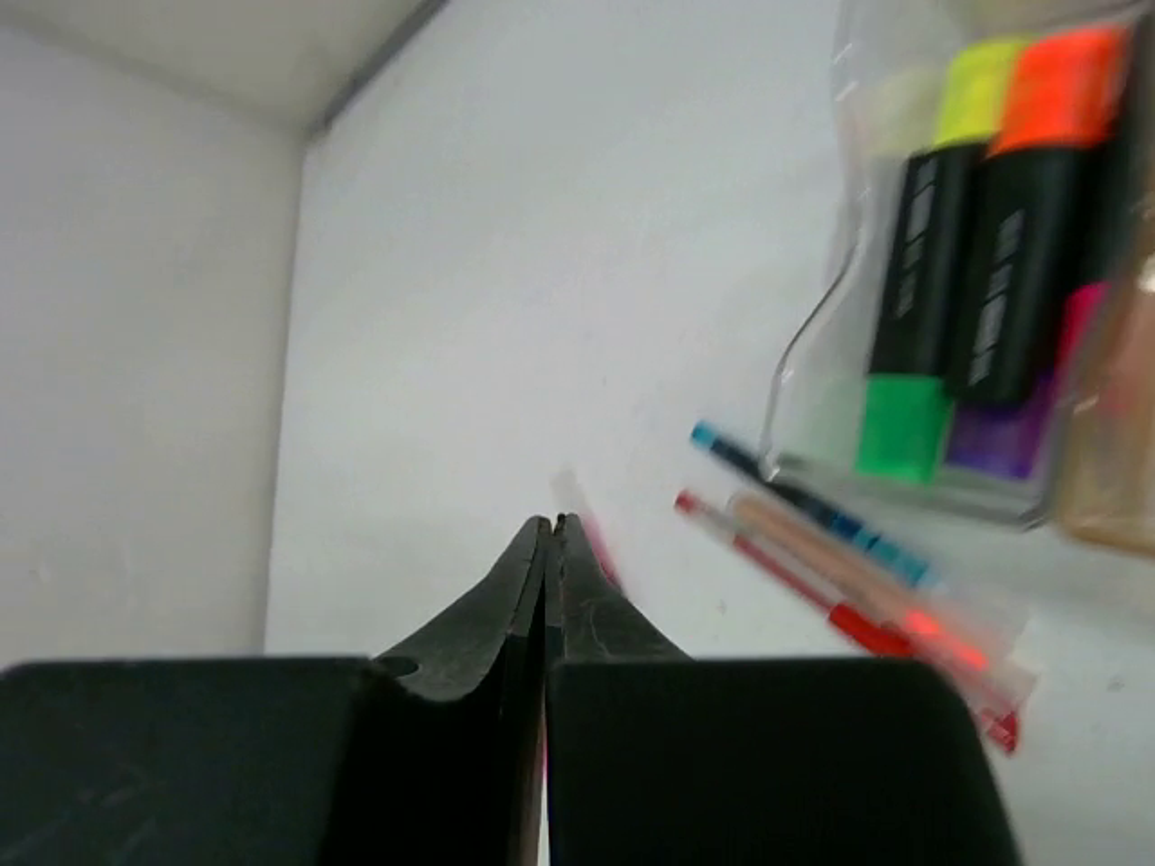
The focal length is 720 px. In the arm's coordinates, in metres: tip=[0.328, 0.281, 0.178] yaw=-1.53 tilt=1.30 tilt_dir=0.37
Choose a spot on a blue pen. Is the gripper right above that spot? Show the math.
Blue pen: pixel (912, 569)
Spot straight below the gripper: (892, 568)
Offset right in the picture ≈ 0.006 m
Offset up in the picture ≈ 0.000 m
Picture right, in the arm's axes = (cos(yaw), sin(yaw)) = (cos(-1.53), sin(-1.53)) = (0.041, -0.999)
Picture up, in the arm's axes = (-sin(yaw), cos(yaw)) = (0.999, 0.041)
Move = offset right × picture right + offset up × picture up = 0.006 × (0.041, -0.999) + 0.000 × (0.999, 0.041) = (0.000, -0.006) m
New position = tip + move = (0.328, 0.281) + (0.000, -0.006) = (0.328, 0.275) m
Distance to move = √(0.000² + (-0.006)²) = 0.006 m
Lined up (within 0.02 m)? 0.006 < 0.02, so yes
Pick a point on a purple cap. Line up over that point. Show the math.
Purple cap: pixel (993, 441)
Spot straight below the gripper: (892, 568)
Offset right in the picture ≈ 0.043 m
Offset up in the picture ≈ 0.032 m
Picture right, in the arm's axes = (cos(yaw), sin(yaw)) = (cos(-1.53), sin(-1.53)) = (0.041, -0.999)
Picture up, in the arm's axes = (-sin(yaw), cos(yaw)) = (0.999, 0.041)
Move = offset right × picture right + offset up × picture up = 0.043 × (0.041, -0.999) + 0.032 × (0.999, 0.041) = (0.034, -0.042) m
New position = tip + move = (0.328, 0.281) + (0.034, -0.042) = (0.362, 0.239) m
Distance to move = √(0.034² + (-0.042)²) = 0.054 m
Lined up before moving (within 0.02 m)? 0.054 ≥ 0.02, so no
